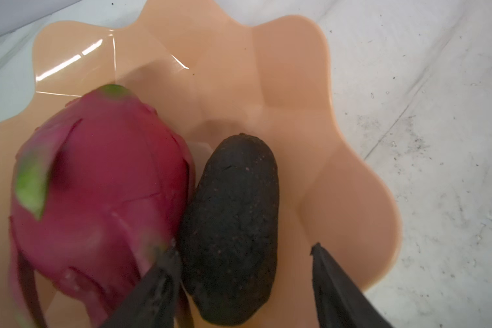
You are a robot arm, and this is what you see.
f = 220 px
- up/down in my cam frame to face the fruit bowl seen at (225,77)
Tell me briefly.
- Up, in the camera frame.
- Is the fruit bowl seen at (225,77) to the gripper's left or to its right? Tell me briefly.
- Going by the photo, left.
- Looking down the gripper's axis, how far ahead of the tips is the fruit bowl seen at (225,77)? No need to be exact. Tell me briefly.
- Around 10 cm to go.
